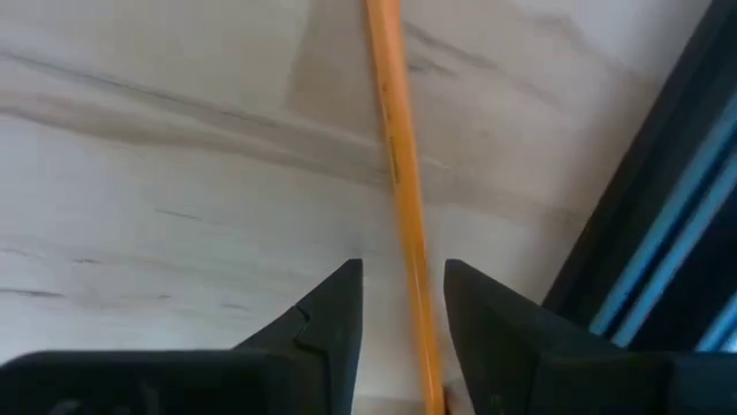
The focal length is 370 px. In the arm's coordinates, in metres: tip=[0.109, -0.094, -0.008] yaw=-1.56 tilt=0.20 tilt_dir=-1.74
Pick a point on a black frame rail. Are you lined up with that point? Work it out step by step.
Black frame rail: at (668, 231)
Spot straight below the gripper: (393, 251)
Gap right in the picture ≈ 0.098 m
Gap up in the picture ≈ 0.002 m
Picture right, in the arm's axes = (cos(yaw), sin(yaw)) = (cos(-1.56), sin(-1.56)) = (0.011, -1.000)
Picture up, in the arm's axes = (-sin(yaw), cos(yaw)) = (1.000, 0.011)
Move = gap right · picture right + gap up · picture up = 0.098 · (0.011, -1.000) + 0.002 · (1.000, 0.011) = (0.003, -0.098) m
Goal = tip + move = (0.109, -0.094) + (0.003, -0.098) = (0.112, -0.192) m
Length of the move = √(0.003² + (-0.098)²) = 0.098 m
Lined up (within 0.02 m)? 0.098 ≥ 0.02, so no
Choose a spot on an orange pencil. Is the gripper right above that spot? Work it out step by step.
Orange pencil: at (397, 173)
Spot straight below the gripper: (393, 251)
Gap right in the picture ≈ 0.001 m
Gap up in the picture ≈ 0.027 m
Picture right, in the arm's axes = (cos(yaw), sin(yaw)) = (cos(-1.56), sin(-1.56)) = (0.011, -1.000)
Picture up, in the arm's axes = (-sin(yaw), cos(yaw)) = (1.000, 0.011)
Move = gap right · picture right + gap up · picture up = 0.001 · (0.011, -1.000) + 0.027 · (1.000, 0.011) = (0.027, -0.001) m
Goal = tip + move = (0.109, -0.094) + (0.027, -0.001) = (0.136, -0.095) m
Length of the move = √(0.027² + (-0.001)²) = 0.027 m
Lined up (within 0.02 m)? 0.027 ≥ 0.02, so no
